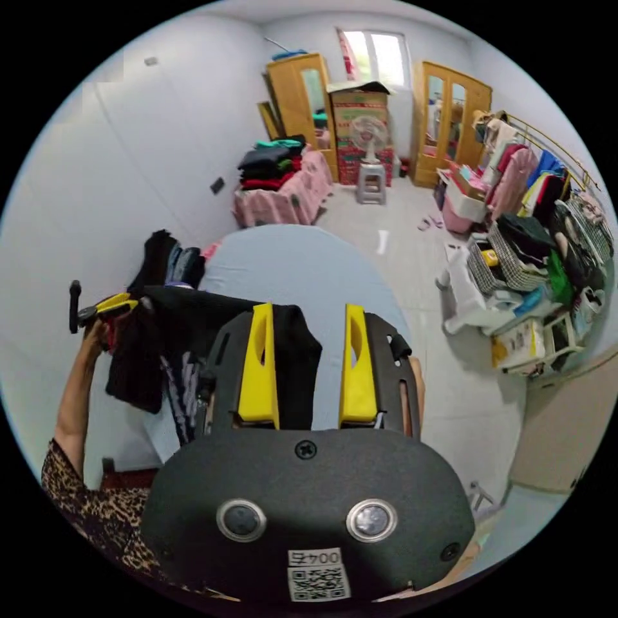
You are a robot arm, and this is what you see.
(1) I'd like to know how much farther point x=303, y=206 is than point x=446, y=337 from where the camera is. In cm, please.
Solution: 52 cm.
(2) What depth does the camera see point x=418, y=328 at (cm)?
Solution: 135 cm.
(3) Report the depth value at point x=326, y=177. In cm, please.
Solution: 209 cm.
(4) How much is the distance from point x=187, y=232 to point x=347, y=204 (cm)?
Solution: 205 cm.
